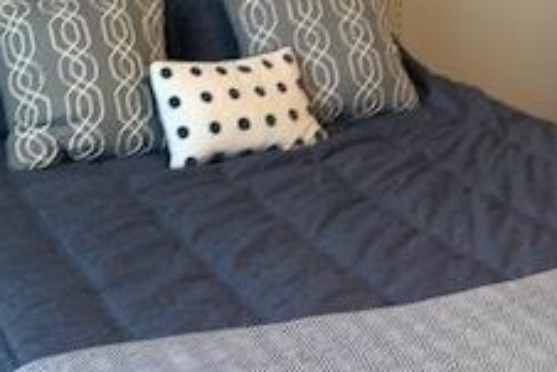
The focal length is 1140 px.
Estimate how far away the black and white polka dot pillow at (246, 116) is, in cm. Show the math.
Edge pixels: (157, 117), (306, 91)
True size ≈ 32.4 cm
Size in the image = √((306 - 157)² + (117 - 91)²) = 151 px
Distance from the camera = focal length · true size / size in the image = 1140 · 32.4 / 151 = 244.6 cm
